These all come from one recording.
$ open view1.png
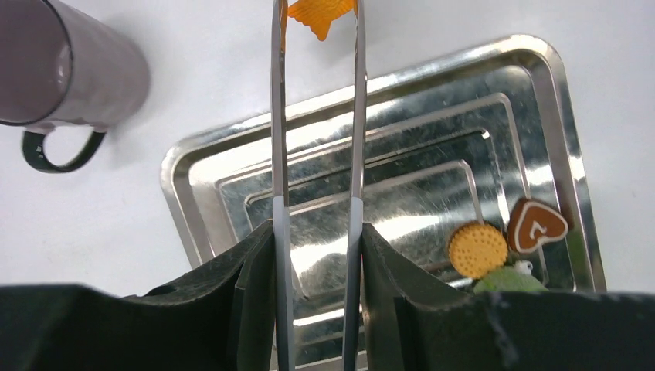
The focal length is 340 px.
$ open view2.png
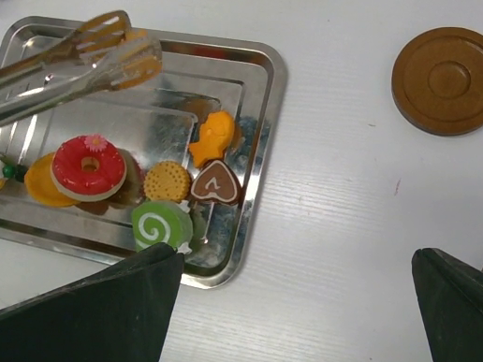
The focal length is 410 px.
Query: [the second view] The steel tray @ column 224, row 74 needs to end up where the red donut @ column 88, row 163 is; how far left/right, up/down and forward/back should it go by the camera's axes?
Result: left by 13.2cm, down by 9.8cm, back by 2.7cm
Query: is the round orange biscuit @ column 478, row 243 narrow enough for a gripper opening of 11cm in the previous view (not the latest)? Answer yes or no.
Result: yes
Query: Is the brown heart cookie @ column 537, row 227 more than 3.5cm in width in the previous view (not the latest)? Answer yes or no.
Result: yes
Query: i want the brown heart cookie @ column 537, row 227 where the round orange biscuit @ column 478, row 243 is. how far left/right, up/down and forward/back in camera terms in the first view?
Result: left by 4.9cm, down by 1.4cm, forward by 0.4cm
